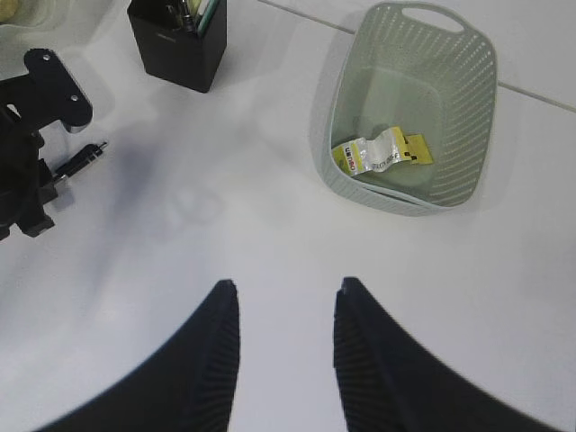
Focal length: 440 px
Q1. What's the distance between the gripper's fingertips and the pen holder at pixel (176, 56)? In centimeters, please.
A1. 38.6 cm

